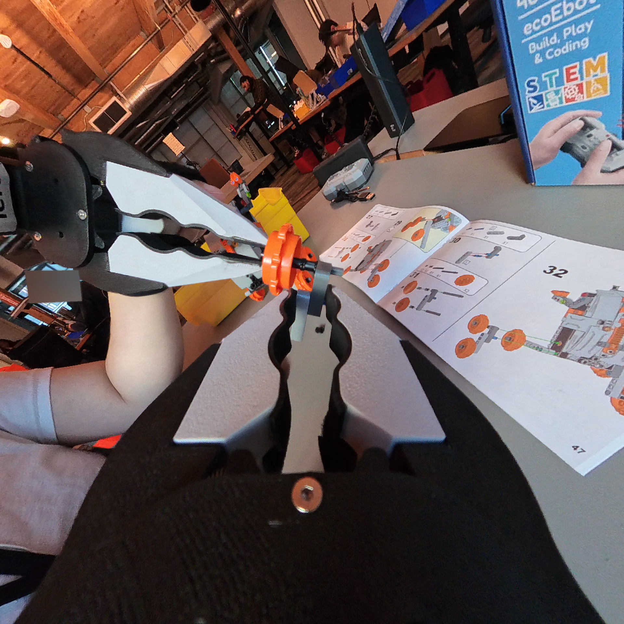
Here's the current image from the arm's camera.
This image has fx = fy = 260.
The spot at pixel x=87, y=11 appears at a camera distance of 376 cm.
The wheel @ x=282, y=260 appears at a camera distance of 13 cm.
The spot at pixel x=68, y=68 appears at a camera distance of 429 cm.
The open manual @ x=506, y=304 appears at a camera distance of 19 cm.
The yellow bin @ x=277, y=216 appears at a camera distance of 47 cm.
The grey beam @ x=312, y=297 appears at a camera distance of 15 cm.
